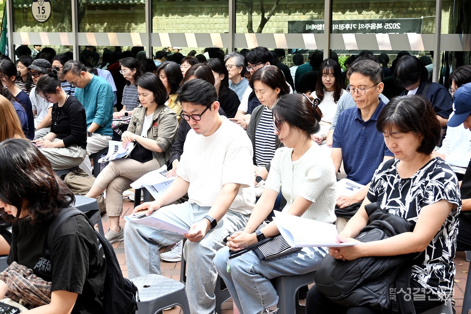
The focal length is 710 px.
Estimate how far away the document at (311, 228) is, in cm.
266.0
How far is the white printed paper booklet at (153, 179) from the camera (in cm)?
444.6
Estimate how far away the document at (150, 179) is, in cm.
444.6
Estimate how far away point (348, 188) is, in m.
3.50
